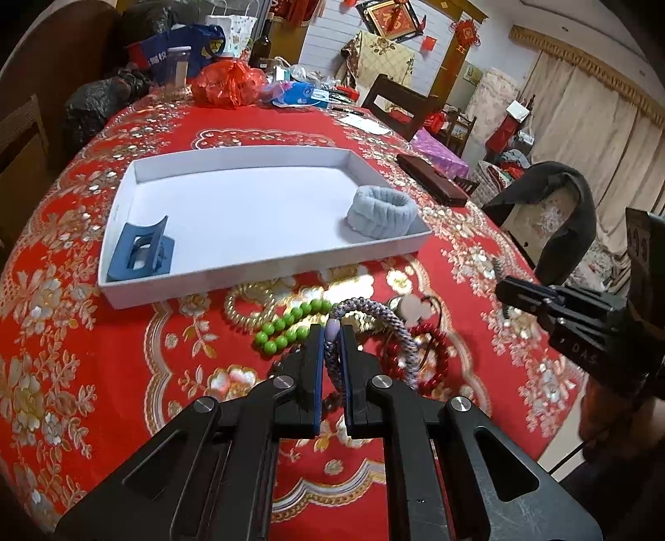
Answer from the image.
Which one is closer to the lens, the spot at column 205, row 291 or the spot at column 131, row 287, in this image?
the spot at column 131, row 287
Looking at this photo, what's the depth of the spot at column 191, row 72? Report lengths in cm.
53.7 cm
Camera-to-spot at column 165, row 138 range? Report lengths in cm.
35.6 cm
